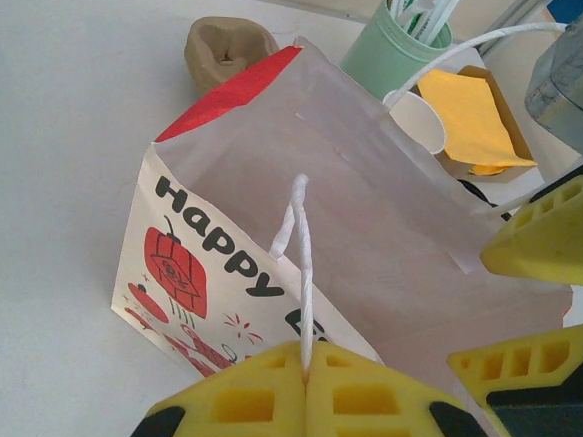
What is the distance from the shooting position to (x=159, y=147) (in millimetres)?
155

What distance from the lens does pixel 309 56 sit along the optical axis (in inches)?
8.19

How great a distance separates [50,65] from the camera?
432 mm

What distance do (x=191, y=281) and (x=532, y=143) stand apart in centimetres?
86.9

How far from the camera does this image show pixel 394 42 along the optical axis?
1.552 ft

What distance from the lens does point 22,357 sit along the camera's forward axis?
1.034ft

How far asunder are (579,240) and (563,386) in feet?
0.286

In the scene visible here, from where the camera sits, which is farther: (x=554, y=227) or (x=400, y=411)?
(x=554, y=227)

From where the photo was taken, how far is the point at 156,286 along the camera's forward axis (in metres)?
0.230

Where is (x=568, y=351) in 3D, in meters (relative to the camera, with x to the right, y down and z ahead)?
(0.080, 0.039, 0.111)

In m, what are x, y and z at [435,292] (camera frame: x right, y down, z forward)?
(0.104, 0.053, 0.281)

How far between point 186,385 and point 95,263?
13.9cm

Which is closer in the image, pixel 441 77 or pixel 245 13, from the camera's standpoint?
pixel 245 13

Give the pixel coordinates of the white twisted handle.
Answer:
[305, 275]

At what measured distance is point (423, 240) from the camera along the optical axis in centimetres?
25.8

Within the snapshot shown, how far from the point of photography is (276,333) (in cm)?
17.1

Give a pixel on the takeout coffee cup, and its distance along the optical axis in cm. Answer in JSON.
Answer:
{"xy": [420, 122], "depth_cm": 46.1}

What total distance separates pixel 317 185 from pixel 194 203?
14.3 centimetres

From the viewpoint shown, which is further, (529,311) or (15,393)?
(15,393)
